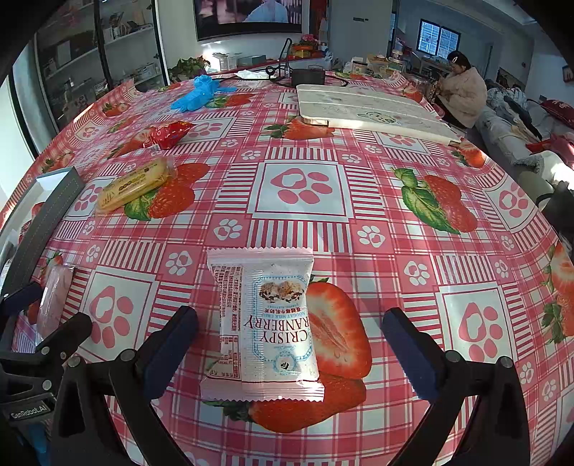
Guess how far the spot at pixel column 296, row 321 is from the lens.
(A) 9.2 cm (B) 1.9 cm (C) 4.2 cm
(A)
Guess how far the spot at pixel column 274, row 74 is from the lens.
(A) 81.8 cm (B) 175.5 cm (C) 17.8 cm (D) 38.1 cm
(D)
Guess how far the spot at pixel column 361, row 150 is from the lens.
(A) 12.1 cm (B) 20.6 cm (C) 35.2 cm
(B)
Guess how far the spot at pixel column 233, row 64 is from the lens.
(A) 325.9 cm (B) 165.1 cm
(B)
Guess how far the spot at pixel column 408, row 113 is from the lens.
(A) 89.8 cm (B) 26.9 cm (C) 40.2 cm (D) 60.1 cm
(B)
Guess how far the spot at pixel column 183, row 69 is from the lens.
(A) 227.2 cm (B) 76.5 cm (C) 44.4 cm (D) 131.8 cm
(D)
